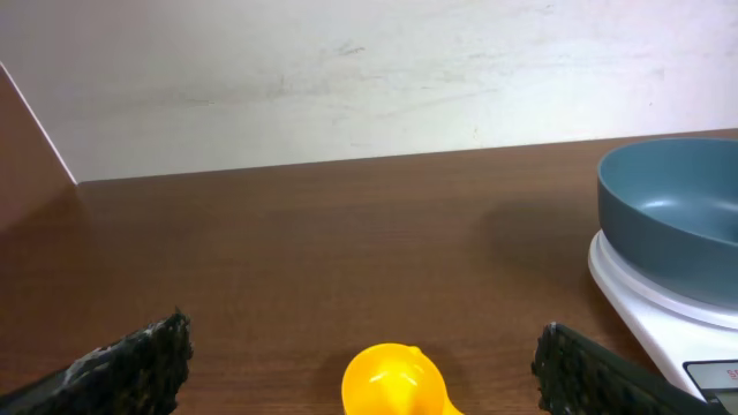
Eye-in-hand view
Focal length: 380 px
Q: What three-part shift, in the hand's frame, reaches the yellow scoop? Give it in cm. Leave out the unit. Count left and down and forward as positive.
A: [-1.7, +14.7, +10.3]
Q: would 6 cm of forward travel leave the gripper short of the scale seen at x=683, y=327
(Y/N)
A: Y.
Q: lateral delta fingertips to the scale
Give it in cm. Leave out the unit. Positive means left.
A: -21.8
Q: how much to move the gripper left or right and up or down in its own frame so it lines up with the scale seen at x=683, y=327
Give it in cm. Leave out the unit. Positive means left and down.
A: [-21.8, +11.6]
